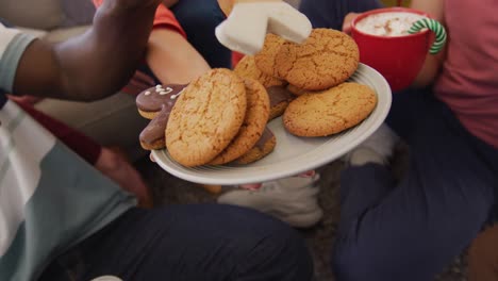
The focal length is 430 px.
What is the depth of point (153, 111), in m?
0.49
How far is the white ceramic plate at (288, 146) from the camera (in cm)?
44.2
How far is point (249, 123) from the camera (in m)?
0.44
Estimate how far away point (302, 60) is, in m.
0.51
